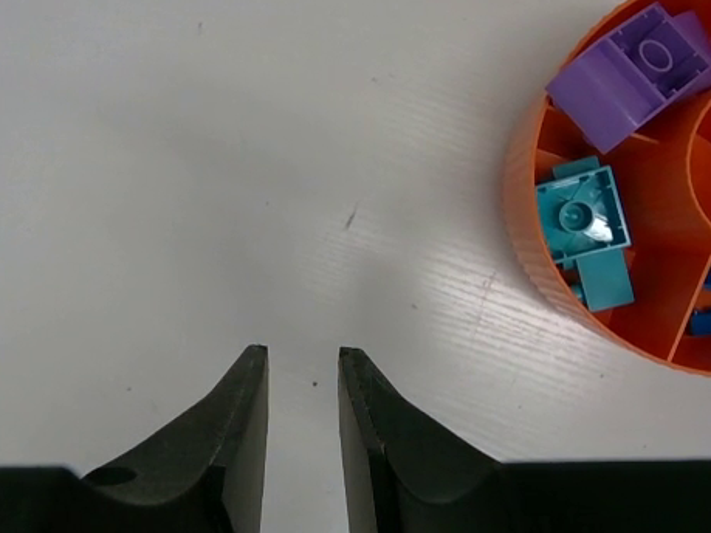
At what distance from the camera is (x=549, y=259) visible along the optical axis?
0.746 feet

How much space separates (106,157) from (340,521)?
9.47 inches

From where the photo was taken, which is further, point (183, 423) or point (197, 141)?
point (197, 141)

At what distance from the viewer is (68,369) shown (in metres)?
0.340

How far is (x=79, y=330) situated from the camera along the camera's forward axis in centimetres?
33.9

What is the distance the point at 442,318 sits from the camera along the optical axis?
12.79 inches

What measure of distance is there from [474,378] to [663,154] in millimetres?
152

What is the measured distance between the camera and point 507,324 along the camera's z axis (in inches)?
12.70

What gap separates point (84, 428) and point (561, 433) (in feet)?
0.866

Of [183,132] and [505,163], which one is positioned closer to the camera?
[505,163]

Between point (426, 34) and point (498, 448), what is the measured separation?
220mm

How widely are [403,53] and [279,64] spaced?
0.066 metres

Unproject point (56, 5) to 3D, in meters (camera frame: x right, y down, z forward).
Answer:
(-0.170, -0.148, 0.334)

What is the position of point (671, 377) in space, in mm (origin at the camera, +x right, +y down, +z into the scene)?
(160, 56, 318)

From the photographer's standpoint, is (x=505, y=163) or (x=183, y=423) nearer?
(x=183, y=423)

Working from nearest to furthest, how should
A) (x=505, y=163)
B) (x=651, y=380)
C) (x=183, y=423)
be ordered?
(x=183, y=423)
(x=505, y=163)
(x=651, y=380)

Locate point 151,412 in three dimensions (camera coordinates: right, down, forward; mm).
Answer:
(-116, 83, 337)

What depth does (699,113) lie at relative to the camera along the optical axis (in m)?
0.199

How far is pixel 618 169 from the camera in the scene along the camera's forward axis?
255 millimetres

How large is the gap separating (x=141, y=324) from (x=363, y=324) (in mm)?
125

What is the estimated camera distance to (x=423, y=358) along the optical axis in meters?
0.326

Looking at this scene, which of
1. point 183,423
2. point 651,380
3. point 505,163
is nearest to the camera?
point 183,423

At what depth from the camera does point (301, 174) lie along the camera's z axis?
32.7 cm
